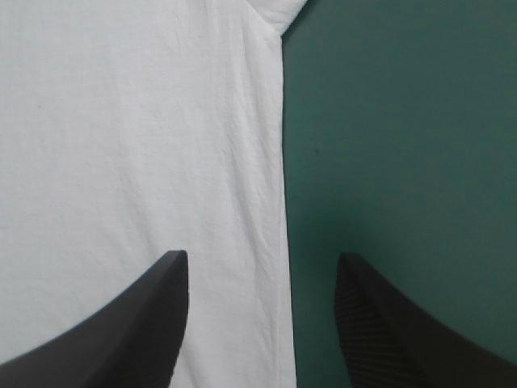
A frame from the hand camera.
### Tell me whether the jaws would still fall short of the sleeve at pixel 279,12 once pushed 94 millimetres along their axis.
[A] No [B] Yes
B

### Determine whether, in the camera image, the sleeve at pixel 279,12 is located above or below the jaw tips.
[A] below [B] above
B

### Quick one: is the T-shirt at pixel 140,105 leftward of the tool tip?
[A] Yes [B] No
A

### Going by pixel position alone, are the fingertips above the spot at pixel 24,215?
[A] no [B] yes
A

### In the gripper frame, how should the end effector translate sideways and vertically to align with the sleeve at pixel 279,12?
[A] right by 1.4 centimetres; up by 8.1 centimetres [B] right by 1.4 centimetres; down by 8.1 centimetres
A

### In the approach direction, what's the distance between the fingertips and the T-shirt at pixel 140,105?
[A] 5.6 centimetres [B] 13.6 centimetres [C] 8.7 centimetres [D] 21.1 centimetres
D

